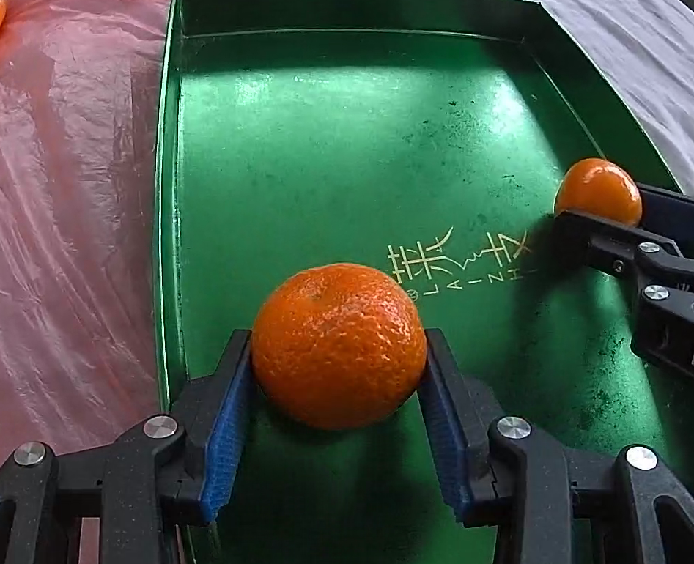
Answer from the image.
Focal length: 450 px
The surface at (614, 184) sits 15.3 centimetres from the camera.
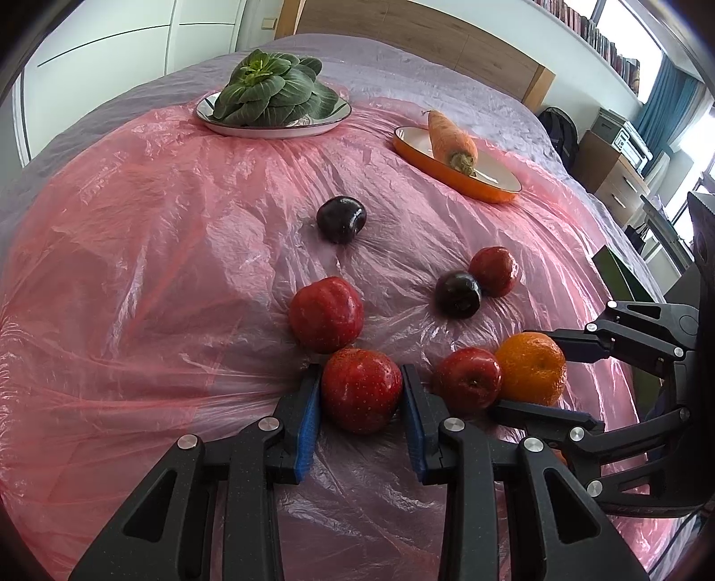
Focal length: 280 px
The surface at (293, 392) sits 9.5 centimetres from the camera.
